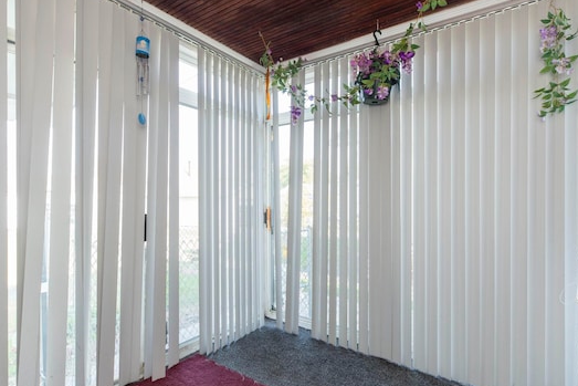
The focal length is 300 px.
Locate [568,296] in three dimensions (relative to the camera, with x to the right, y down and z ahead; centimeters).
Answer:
(158, 59, 176)

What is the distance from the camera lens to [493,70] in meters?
2.00

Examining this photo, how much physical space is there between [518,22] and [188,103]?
7.35ft

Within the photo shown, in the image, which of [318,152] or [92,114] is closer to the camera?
[92,114]

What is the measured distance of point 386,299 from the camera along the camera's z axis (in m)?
2.27

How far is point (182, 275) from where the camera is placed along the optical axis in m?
2.25

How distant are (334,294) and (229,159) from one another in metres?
1.44

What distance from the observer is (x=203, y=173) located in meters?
2.30

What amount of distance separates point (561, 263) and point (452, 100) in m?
1.18

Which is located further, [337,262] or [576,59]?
[337,262]

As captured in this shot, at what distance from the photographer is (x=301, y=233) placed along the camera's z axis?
2.71 m

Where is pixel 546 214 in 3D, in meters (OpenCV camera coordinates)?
(1.49, 0.13, 1.82)

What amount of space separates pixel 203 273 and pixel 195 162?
88cm

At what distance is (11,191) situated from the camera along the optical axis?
1411 mm

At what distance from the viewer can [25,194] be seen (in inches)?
55.5

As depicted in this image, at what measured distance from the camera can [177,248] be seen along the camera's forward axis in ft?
6.82

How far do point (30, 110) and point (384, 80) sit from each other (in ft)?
7.01

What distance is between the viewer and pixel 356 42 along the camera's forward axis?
2.51 metres

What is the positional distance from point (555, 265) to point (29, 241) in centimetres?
285

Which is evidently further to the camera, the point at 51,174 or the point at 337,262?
the point at 337,262

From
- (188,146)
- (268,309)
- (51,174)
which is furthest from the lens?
(268,309)

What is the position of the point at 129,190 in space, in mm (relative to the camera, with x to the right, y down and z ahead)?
(-996, -12, 1810)

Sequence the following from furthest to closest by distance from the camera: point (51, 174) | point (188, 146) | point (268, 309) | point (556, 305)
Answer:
point (268, 309), point (188, 146), point (556, 305), point (51, 174)
